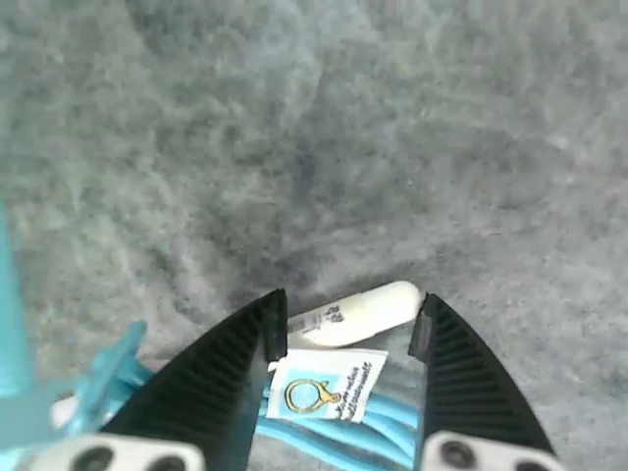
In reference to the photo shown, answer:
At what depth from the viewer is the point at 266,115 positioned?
102 mm

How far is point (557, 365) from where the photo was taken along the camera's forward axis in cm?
13.8

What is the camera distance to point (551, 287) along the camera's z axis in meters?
0.12

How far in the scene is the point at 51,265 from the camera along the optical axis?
0.12 meters

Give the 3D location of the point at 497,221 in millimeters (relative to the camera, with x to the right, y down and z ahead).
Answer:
(45, -4, 115)

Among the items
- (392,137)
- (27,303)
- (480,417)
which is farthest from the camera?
(27,303)

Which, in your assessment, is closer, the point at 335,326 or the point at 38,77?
the point at 38,77

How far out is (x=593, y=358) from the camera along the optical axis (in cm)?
13.6

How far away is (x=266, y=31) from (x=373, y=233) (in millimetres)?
54

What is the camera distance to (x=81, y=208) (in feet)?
0.37

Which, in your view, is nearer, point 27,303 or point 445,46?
point 445,46

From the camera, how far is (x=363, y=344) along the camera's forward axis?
134 millimetres

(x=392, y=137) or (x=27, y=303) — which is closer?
(x=392, y=137)

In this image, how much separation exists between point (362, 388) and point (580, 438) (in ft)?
0.27

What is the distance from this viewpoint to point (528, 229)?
0.12 m

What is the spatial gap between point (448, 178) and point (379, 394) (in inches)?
2.88

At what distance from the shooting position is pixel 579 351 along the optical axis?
5.32 inches

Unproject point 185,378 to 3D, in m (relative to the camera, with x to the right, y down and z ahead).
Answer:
(-0.029, 0.030, 0.093)

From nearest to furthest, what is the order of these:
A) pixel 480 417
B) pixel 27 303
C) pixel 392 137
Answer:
pixel 480 417, pixel 392 137, pixel 27 303

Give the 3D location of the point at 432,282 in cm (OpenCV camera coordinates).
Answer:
(3.0, 1.3, 12.4)

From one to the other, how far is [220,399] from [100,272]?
5.7 centimetres

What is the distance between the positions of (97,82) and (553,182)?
0.11 metres

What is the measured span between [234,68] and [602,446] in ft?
0.56
